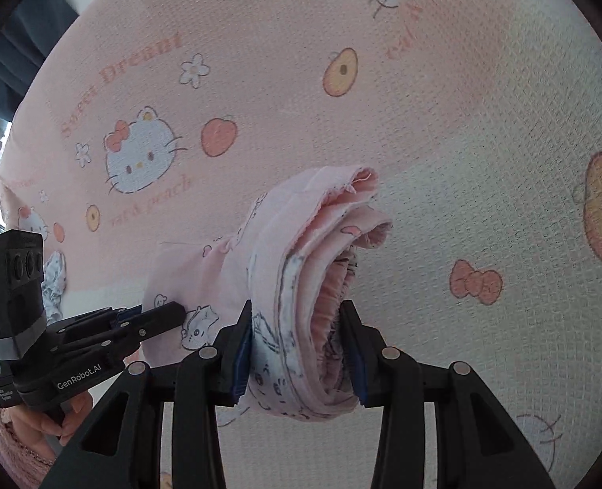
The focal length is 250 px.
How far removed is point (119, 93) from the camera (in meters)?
0.289

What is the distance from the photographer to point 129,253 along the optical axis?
343 mm

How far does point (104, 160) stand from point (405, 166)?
516 millimetres

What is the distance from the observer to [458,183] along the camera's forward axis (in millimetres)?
204

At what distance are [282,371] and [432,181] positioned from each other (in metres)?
0.224

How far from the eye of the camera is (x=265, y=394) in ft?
0.288

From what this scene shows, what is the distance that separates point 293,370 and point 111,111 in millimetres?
514

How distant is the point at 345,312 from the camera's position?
10.3cm

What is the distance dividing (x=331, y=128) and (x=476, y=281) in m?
0.232

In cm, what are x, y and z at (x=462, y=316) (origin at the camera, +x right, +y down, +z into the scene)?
(13.9, 6.1, 17.1)

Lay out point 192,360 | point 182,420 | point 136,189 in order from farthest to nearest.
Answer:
point 136,189
point 192,360
point 182,420

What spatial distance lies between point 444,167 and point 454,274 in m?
0.110

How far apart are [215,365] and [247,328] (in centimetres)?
2.3

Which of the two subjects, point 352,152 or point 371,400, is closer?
point 371,400

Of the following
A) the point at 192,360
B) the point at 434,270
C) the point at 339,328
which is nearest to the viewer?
the point at 192,360

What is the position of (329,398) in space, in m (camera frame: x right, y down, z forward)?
(0.012, 0.064, 0.087)

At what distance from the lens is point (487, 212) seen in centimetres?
18.5

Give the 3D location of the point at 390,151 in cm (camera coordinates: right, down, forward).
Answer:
(9.8, -10.3, 24.5)

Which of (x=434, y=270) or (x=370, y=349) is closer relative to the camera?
(x=370, y=349)

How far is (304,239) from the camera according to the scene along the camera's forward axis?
92mm

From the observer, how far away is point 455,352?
0.163m

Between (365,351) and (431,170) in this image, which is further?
(431,170)

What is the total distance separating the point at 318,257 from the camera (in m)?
0.091
